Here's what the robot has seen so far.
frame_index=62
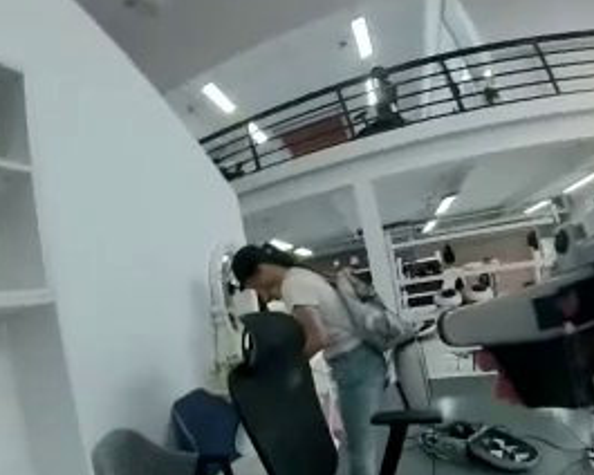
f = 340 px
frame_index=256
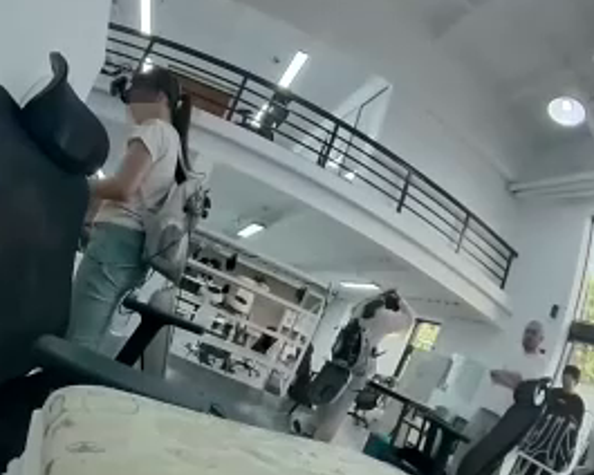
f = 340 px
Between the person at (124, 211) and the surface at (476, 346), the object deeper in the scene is the surface at (476, 346).
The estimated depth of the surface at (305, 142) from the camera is 15.8ft.
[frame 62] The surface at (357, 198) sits 14.1ft from the camera.
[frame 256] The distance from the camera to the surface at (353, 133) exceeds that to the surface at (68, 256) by 14.2ft.
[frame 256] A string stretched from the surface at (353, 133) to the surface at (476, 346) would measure 12.9ft.
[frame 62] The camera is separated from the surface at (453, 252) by 15.4ft.
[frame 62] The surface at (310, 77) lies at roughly 18.6ft from the camera.
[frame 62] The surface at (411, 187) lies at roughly 16.0ft from the camera.
